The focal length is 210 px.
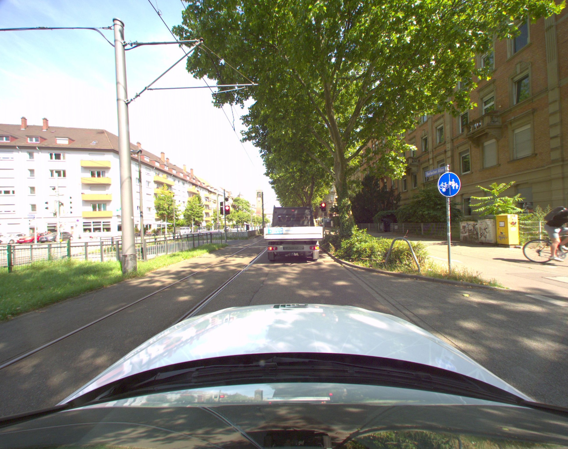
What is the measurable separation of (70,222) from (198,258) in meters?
42.5

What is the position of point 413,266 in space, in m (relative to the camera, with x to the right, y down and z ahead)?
(3.52, 1.18, 5.94)

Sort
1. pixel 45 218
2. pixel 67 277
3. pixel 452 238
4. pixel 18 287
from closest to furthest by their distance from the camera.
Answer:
pixel 18 287
pixel 67 277
pixel 452 238
pixel 45 218

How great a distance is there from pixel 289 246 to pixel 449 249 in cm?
719

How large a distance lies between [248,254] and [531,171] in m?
18.1

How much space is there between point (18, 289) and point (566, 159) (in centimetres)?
2310

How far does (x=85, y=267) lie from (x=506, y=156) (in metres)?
24.2

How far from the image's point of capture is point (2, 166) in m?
34.6

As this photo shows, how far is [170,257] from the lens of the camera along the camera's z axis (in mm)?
9458

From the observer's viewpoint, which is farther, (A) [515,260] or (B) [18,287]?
(A) [515,260]

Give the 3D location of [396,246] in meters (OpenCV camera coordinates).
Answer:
(3.40, 0.71, 6.67)

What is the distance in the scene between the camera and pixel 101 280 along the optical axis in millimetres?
5557

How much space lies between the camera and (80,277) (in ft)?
20.4

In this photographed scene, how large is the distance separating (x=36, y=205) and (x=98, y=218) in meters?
9.04

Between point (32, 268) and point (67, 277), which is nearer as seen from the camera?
point (67, 277)

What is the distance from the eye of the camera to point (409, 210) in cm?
1628

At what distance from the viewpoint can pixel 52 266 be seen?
7.69 m

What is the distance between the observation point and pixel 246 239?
69.8 ft

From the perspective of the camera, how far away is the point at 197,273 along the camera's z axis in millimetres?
6732

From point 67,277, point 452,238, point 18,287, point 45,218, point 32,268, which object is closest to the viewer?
point 18,287

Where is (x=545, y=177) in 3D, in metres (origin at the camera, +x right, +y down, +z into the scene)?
(15.37, -2.72, 12.70)

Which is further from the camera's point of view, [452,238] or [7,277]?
[452,238]

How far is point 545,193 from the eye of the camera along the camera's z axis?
12.7 meters
